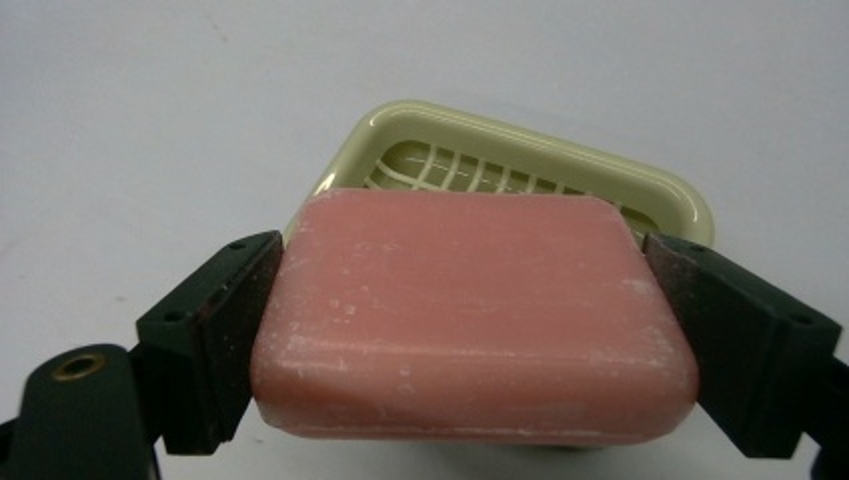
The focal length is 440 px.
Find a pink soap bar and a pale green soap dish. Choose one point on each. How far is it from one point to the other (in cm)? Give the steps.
Pink soap bar: pixel (469, 321), depth: about 7.3 cm
Pale green soap dish: pixel (419, 145), depth: about 16.8 cm
Offset in the image plane: about 5.1 cm
Depth offset = 16.8 - 7.3 = 9.5 cm
Total distance = sqrt(offset in the image plane^2 + depth offset^2) = sqrt(5.1^2 + 9.5^2) = 10.8 cm
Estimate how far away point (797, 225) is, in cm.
15.6
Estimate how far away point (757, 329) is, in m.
0.07
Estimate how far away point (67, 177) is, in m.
0.21
